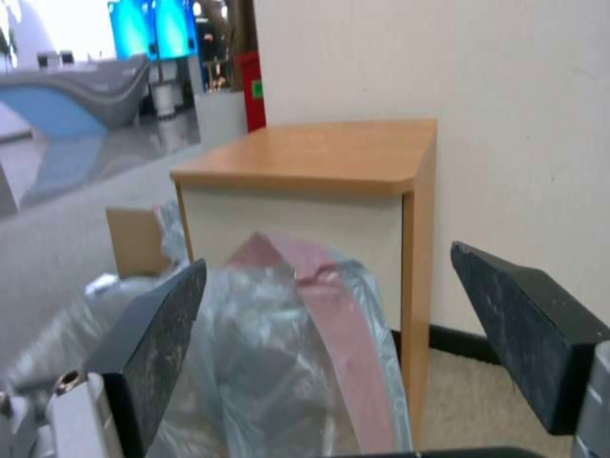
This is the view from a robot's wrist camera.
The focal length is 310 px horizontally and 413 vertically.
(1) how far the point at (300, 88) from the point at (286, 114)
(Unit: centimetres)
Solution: 6.2
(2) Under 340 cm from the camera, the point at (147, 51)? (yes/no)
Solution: No
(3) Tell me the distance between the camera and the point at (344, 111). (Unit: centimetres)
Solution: 70.5
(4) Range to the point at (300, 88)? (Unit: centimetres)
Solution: 73.5
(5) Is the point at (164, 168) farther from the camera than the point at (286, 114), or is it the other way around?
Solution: point at (164, 168)
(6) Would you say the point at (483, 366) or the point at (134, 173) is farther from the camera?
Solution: point at (134, 173)
